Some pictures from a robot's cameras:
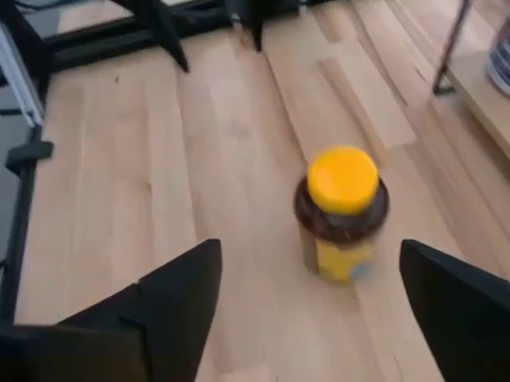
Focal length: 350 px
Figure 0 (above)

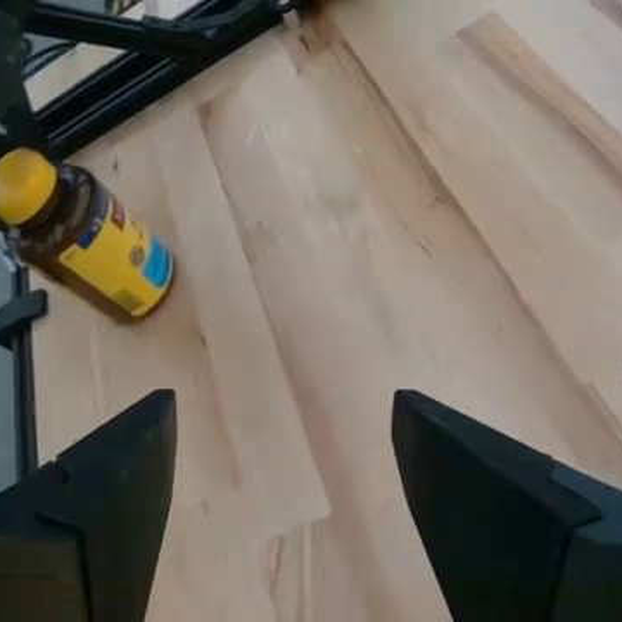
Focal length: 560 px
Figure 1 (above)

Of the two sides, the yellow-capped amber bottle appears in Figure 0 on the right.
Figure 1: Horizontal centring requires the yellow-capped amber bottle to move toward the right.
